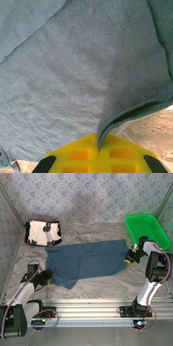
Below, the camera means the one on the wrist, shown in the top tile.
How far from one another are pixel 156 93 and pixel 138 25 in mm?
44

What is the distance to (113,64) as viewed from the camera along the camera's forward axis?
0.10m

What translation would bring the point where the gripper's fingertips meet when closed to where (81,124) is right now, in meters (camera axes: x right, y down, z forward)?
(-0.013, 0.005, 0.057)

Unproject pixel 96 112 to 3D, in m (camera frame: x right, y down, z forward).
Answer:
(0.010, 0.024, 0.129)

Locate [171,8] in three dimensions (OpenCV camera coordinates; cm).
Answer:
(4.2, -3.9, 6.6)

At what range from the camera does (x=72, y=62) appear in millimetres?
117

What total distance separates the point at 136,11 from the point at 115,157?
7.8 cm

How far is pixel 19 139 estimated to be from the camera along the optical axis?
0.926 ft

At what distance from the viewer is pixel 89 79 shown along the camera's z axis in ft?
0.38

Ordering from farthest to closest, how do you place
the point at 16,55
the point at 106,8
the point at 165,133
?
the point at 16,55 > the point at 165,133 > the point at 106,8

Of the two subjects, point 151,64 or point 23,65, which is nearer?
point 151,64

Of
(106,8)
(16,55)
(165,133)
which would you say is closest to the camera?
(106,8)

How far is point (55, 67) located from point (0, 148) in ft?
1.17

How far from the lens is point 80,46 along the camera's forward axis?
10.5 centimetres

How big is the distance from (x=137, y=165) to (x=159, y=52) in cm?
6.0

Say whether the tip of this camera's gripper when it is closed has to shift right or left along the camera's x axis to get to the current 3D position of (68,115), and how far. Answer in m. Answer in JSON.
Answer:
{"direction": "left", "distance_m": 0.028}

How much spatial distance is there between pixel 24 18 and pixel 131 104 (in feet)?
0.37

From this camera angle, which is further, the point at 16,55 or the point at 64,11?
the point at 16,55

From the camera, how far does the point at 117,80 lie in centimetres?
10.2

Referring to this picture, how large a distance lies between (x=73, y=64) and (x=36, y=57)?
0.05 metres

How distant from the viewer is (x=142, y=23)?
0.245 feet

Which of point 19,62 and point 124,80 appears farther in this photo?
point 19,62

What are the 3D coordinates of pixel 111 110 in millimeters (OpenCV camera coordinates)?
(22, 20, 118)

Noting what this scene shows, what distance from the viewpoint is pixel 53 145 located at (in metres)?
0.21

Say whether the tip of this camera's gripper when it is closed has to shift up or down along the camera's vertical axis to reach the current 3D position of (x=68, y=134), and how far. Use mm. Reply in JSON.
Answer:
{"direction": "down", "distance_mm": 24}

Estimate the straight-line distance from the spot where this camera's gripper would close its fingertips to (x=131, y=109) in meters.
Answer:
0.03

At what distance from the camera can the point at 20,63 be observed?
160 mm
